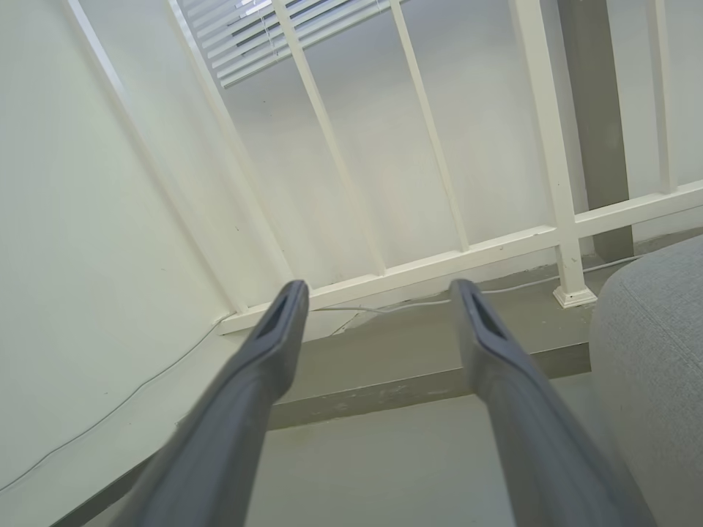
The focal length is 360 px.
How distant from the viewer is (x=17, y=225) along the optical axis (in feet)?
2.35

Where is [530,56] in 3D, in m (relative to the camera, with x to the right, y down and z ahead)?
(0.310, -0.358, 0.596)

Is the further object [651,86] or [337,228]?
[337,228]

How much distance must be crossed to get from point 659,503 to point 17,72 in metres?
1.20

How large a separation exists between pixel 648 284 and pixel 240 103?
942mm

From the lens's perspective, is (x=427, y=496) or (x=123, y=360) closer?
(x=427, y=496)

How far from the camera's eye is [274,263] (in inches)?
40.22

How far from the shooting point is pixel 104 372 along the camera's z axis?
0.83m

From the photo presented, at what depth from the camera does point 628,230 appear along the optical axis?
2.702 ft

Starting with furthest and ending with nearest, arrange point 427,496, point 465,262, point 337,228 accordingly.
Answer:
1. point 337,228
2. point 465,262
3. point 427,496

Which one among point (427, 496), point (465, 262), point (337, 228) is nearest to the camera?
point (427, 496)

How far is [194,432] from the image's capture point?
0.07 metres

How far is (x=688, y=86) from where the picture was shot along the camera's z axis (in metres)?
0.64

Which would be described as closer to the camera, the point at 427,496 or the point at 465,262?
the point at 427,496

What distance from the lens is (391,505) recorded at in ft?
1.95

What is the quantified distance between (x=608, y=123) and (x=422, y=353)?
0.67 meters

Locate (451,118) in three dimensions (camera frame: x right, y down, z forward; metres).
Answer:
(0.253, -0.364, 0.887)

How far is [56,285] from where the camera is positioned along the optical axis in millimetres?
764

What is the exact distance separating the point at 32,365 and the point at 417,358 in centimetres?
82.2

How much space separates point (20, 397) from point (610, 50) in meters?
1.44

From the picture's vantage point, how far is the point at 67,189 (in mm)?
756

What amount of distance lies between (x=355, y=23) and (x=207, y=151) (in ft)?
1.49

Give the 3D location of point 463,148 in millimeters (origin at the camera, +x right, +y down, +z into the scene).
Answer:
(292, -296, 910)
